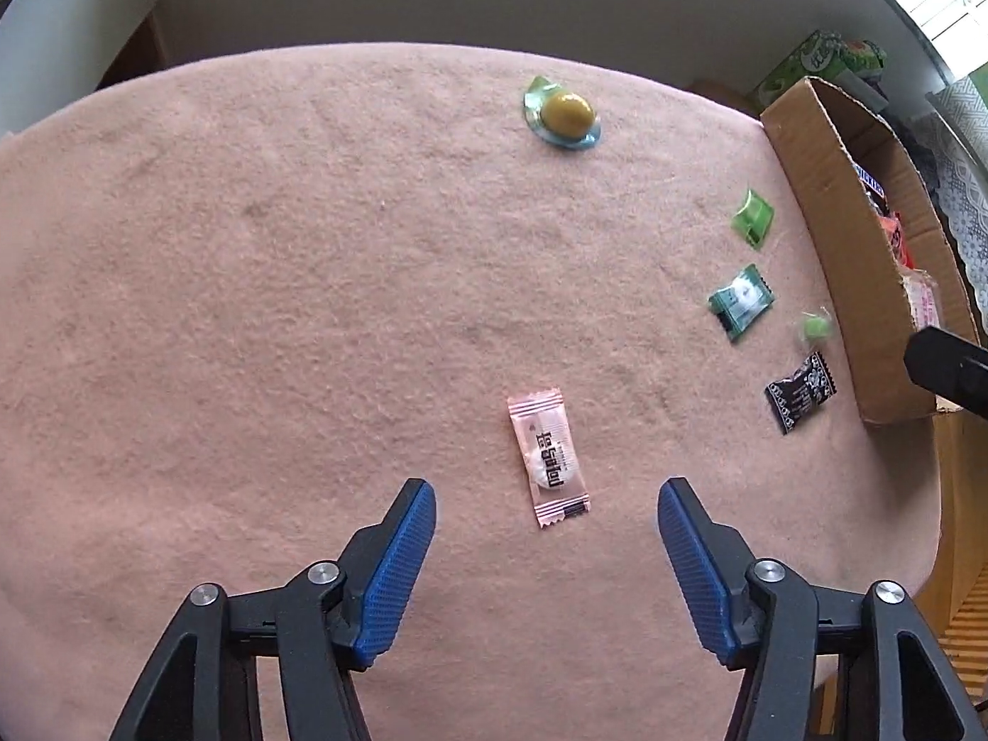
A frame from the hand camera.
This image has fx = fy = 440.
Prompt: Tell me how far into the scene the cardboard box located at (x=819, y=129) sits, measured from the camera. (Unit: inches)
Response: 9.0

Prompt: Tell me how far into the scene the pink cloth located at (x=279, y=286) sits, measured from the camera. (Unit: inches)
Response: 5.7

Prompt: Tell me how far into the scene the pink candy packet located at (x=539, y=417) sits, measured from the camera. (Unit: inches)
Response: 6.5

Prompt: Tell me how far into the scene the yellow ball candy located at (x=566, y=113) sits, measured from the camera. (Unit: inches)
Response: 7.7

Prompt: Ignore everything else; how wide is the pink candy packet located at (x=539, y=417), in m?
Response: 0.020

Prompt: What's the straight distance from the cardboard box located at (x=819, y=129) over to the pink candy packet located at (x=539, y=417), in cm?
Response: 27.7

